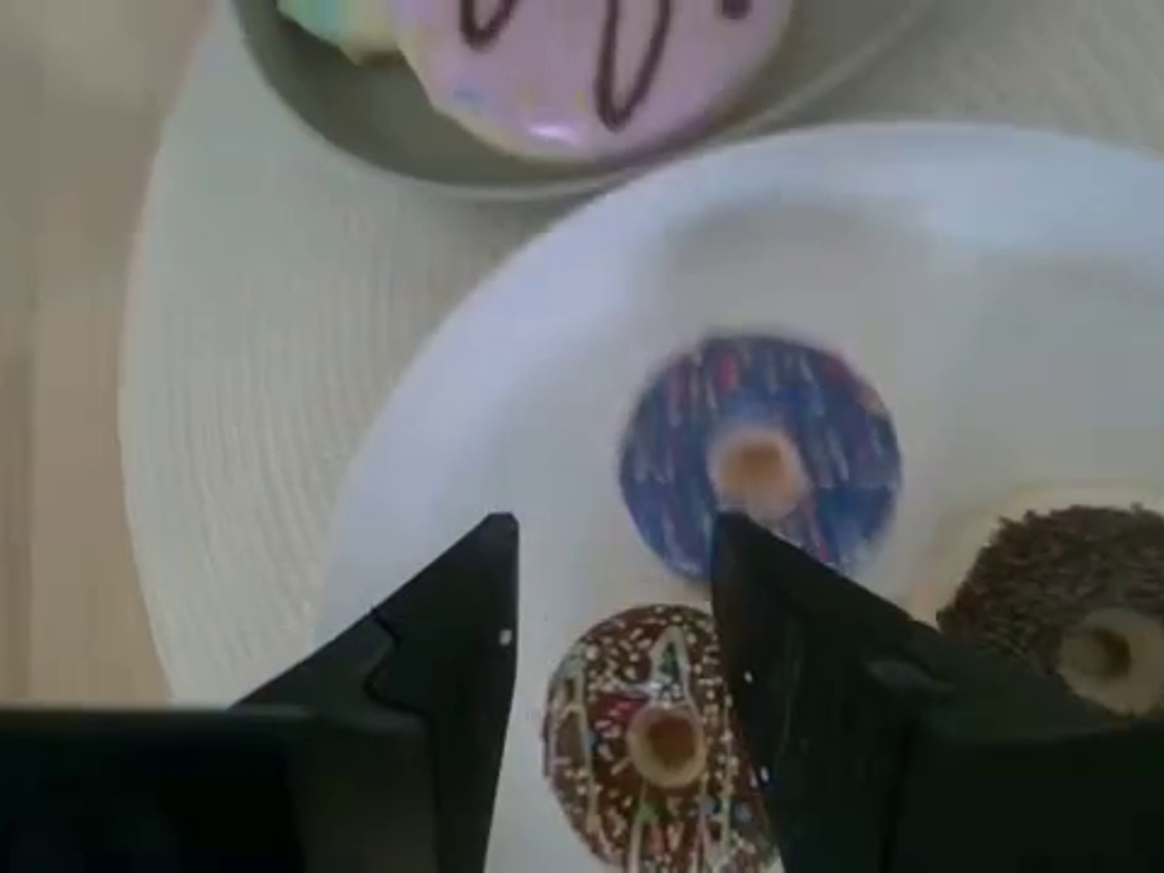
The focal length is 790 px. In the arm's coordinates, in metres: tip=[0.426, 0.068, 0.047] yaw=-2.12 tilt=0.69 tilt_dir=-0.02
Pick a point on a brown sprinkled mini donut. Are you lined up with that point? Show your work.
Brown sprinkled mini donut: pixel (655, 743)
Going straight down, the gripper lands at: (679, 574)
Offset right in the picture ≈ -0.004 m
Offset up in the picture ≈ -0.028 m
Picture right, in the arm's axes = (cos(yaw), sin(yaw)) = (cos(-2.12), sin(-2.12)) = (-0.522, -0.853)
Picture up, in the arm's axes = (-sin(yaw), cos(yaw)) = (0.853, -0.522)
Move = offset right × picture right + offset up × picture up = -0.004 × (-0.522, -0.853) + (-0.028) × (0.853, -0.522) = (-0.022, 0.018) m
Target = tip + move = (0.426, 0.068) + (-0.022, 0.018) = (0.404, 0.086) m
Length of the move = √((-0.022)² + 0.018²) = 0.028 m
Lined up (within 0.02 m)? 0.028 ≥ 0.02, so no
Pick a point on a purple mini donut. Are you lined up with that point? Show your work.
Purple mini donut: pixel (760, 457)
Going straight down, the gripper lands at: (679, 574)
Offset right in the picture ≈ 0.016 m
Offset up in the picture ≈ 0.020 m
Picture right, in the arm's axes = (cos(yaw), sin(yaw)) = (cos(-2.12), sin(-2.12)) = (-0.522, -0.853)
Picture up, in the arm's axes = (-sin(yaw), cos(yaw)) = (0.853, -0.522)
Move = offset right × picture right + offset up × picture up = 0.016 × (-0.522, -0.853) + 0.020 × (0.853, -0.522) = (0.009, -0.024) m
Target = tip + move = (0.426, 0.068) + (0.009, -0.024) = (0.435, 0.044) m
Length of the move = √(0.009² + (-0.024)²) = 0.026 m
Lined up (within 0.02 m)? 0.026 ≥ 0.02, so no
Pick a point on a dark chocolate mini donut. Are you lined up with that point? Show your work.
Dark chocolate mini donut: pixel (1094, 636)
Going straight down, the gripper lands at: (679, 574)
Offset right in the picture ≈ 0.061 m
Offset up in the picture ≈ -0.010 m
Picture right, in the arm's axes = (cos(yaw), sin(yaw)) = (cos(-2.12), sin(-2.12)) = (-0.522, -0.853)
Picture up, in the arm's axes = (-sin(yaw), cos(yaw)) = (0.853, -0.522)
Move = offset right × picture right + offset up × picture up = 0.061 × (-0.522, -0.853) + (-0.010) × (0.853, -0.522) = (-0.040, -0.047) m
Target = tip + move = (0.426, 0.068) + (-0.040, -0.047) = (0.386, 0.021) m
Length of the move = √((-0.040)² + (-0.047)²) = 0.062 m
Lined up (within 0.02 m)? 0.062 ≥ 0.02, so no
